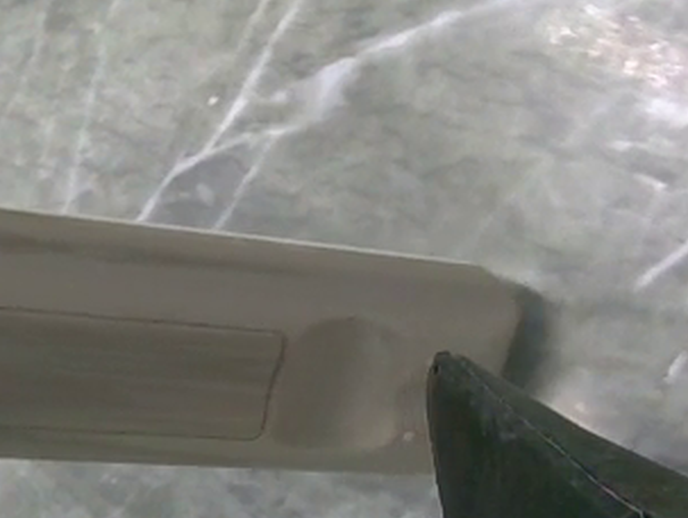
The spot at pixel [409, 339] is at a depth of 182 mm.
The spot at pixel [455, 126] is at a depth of 222 mm.
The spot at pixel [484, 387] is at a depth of 126 mm.
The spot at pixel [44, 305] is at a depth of 151 mm.
